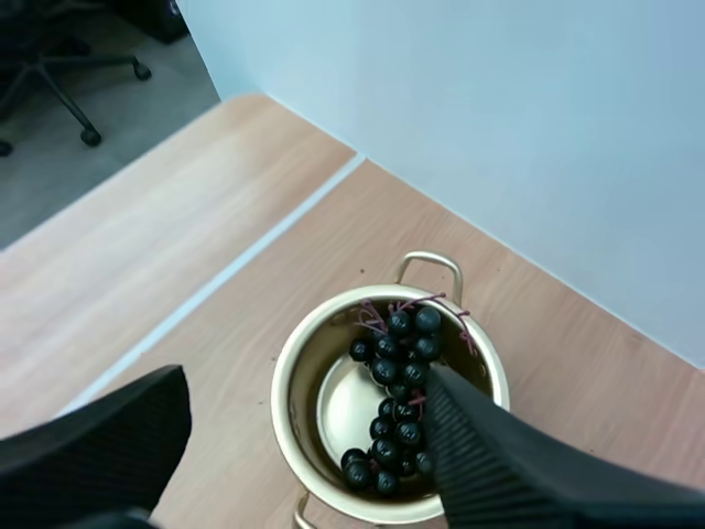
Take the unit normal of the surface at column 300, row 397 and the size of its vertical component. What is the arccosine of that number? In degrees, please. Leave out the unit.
81
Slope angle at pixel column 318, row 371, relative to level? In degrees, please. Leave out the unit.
75
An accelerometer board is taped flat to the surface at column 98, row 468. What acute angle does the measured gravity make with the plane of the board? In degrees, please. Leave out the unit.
3
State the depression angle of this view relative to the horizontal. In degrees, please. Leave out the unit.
59
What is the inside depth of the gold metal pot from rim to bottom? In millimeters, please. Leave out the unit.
71
